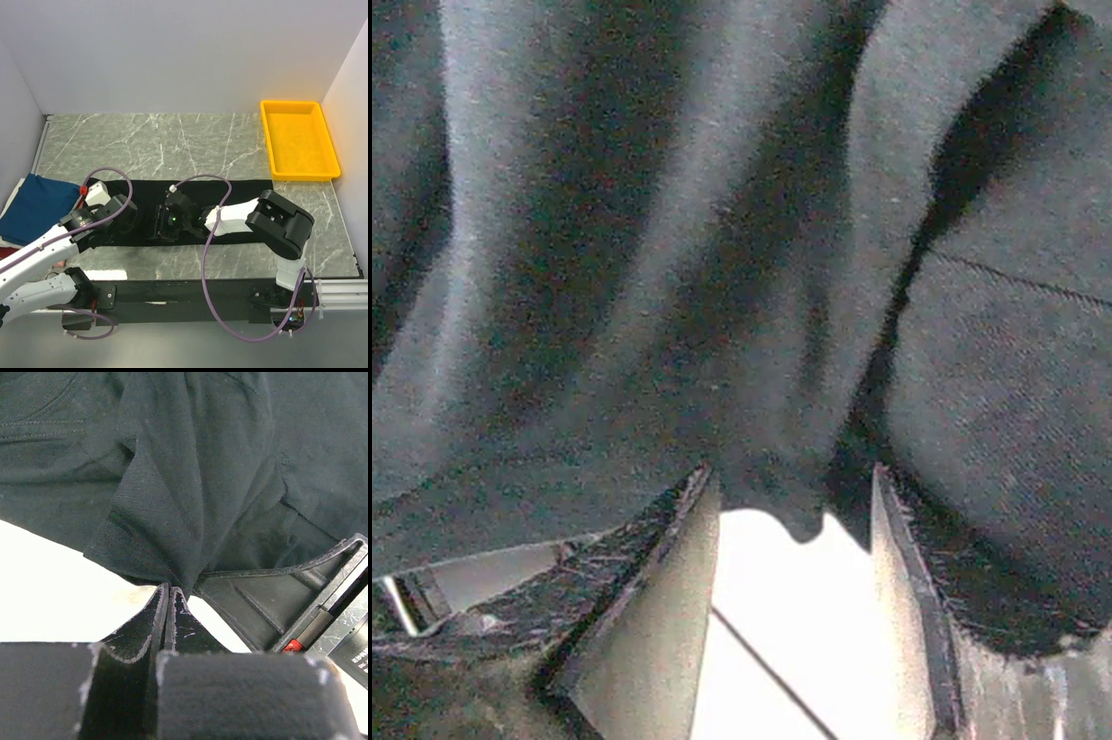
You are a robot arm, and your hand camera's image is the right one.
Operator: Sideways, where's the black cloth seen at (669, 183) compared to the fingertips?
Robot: left by 1.8 centimetres
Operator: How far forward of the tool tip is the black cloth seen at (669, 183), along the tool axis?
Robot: 1.8 centimetres
